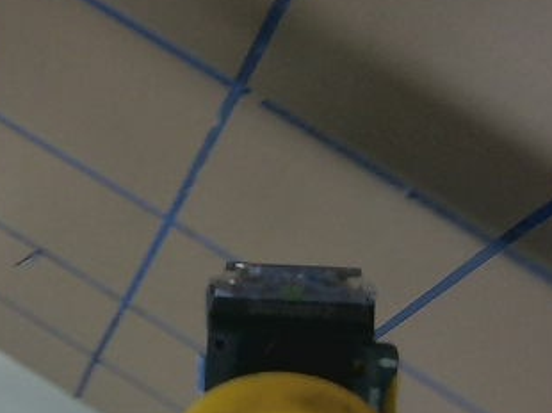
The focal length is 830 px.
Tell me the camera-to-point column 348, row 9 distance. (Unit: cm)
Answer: I'd say 54.7 cm.
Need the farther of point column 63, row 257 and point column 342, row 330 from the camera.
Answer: Looks like point column 63, row 257.
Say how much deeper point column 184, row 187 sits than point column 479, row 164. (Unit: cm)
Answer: Around 18.3 cm deeper.
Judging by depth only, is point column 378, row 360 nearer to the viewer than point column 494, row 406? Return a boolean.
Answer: true
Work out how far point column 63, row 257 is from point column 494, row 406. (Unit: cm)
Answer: 53.3 cm
